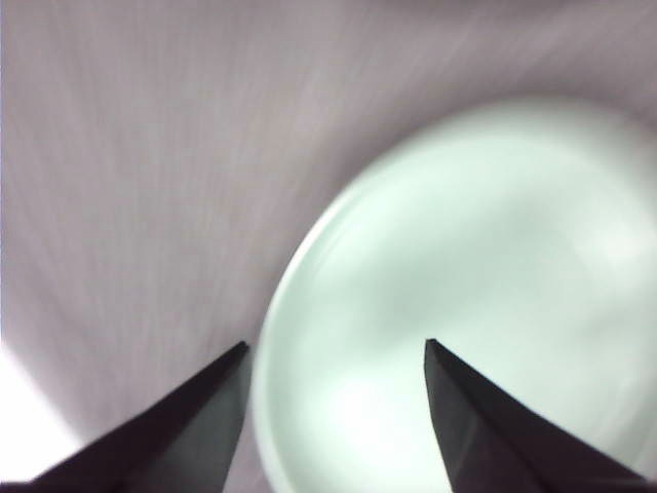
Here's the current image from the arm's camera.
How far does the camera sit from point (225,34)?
6.6 inches

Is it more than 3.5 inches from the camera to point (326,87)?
yes

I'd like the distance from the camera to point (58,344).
7.1 inches

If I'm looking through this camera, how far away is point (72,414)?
7.3 inches

